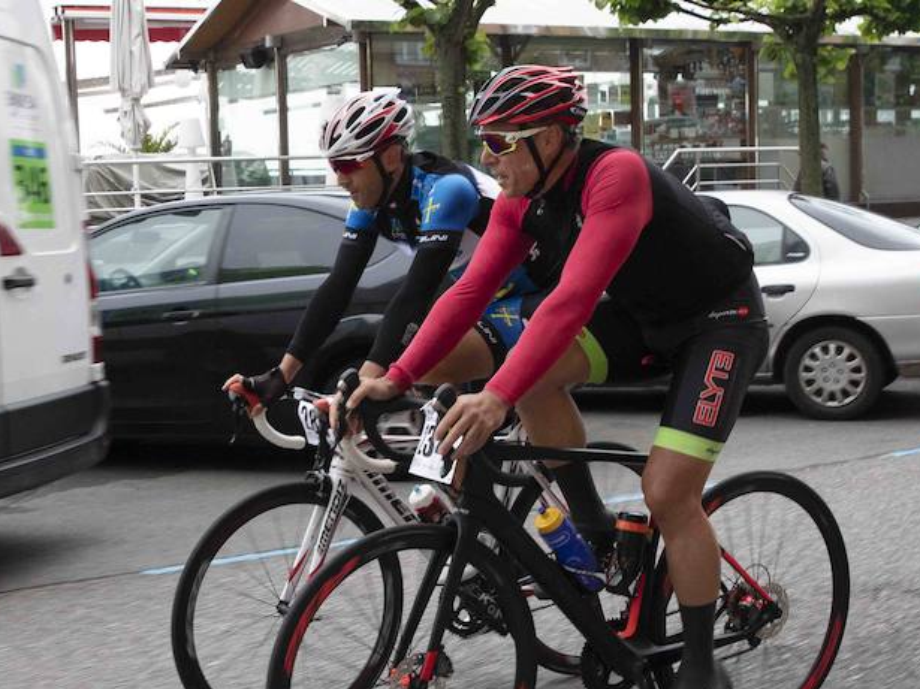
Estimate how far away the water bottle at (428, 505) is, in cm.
394.1
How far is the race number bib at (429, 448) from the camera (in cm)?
350.0
